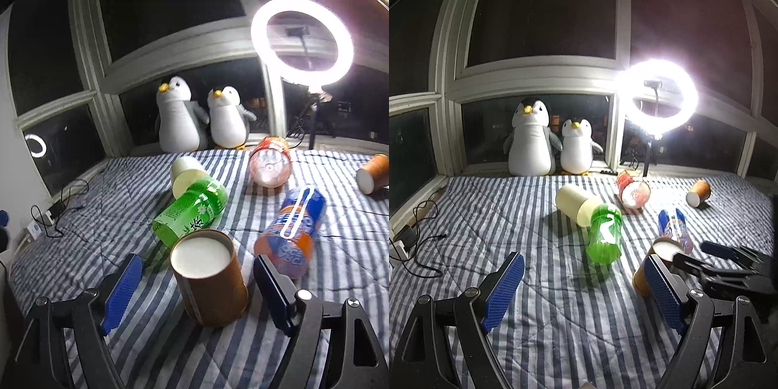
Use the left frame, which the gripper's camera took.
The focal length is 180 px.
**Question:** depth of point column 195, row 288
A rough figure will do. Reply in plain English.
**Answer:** Seen from the camera, point column 195, row 288 lies at a depth of 13 cm.

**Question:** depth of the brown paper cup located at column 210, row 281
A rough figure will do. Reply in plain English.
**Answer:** Seen from the camera, the brown paper cup located at column 210, row 281 lies at a depth of 13 cm.

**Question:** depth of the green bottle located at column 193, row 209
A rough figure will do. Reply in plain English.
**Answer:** Seen from the camera, the green bottle located at column 193, row 209 lies at a depth of 26 cm.

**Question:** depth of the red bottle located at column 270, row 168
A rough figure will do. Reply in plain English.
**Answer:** Seen from the camera, the red bottle located at column 270, row 168 lies at a depth of 33 cm.

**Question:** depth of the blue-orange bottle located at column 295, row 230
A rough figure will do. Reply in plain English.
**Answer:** Seen from the camera, the blue-orange bottle located at column 295, row 230 lies at a depth of 17 cm.

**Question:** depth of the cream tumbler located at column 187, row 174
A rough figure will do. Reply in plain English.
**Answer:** Seen from the camera, the cream tumbler located at column 187, row 174 lies at a depth of 33 cm.

